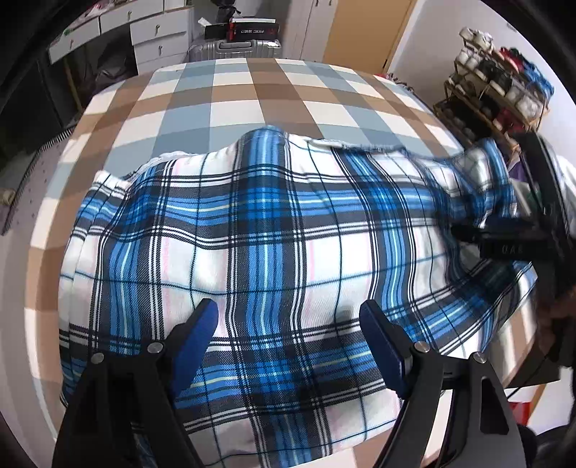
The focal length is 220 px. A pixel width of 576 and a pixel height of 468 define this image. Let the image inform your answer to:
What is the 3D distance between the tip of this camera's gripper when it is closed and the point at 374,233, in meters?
0.07

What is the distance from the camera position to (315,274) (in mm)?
128

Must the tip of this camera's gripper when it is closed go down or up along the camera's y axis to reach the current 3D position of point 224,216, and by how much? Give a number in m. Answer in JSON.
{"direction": "up", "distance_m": 0.053}

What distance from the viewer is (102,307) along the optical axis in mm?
99

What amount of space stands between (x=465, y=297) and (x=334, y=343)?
0.453 feet

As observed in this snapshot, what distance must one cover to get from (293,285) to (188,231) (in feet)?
0.23

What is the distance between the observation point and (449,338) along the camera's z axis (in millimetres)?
129

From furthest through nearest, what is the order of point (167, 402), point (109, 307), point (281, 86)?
point (281, 86) > point (109, 307) > point (167, 402)

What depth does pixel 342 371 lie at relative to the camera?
11.5 centimetres

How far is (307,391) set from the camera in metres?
0.11

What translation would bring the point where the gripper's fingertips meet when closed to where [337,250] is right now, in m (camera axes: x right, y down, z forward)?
(0.031, -0.033, 0.002)

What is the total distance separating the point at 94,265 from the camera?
0.344ft

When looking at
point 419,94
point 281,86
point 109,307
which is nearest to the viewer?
point 109,307

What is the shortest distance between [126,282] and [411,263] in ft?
0.63

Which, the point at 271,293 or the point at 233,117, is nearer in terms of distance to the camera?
the point at 271,293

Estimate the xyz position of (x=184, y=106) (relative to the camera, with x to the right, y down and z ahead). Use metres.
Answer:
(-0.137, -0.187, 0.233)

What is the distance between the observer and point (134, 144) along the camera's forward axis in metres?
0.19

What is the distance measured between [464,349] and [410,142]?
286 mm

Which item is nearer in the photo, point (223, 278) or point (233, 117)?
point (223, 278)

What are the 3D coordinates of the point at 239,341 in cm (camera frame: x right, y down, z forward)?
(-2.7, 5.5, 11.9)

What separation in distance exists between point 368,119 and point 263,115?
0.520 feet

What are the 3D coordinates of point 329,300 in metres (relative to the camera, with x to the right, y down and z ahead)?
(0.026, 0.033, 0.131)

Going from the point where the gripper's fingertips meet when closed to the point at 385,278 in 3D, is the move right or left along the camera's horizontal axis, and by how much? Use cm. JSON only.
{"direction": "right", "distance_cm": 6.8}

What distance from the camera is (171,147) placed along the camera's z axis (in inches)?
7.71

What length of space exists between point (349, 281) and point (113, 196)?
0.18 meters

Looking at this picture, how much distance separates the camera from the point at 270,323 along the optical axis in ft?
0.41

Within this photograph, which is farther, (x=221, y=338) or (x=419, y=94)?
(x=419, y=94)
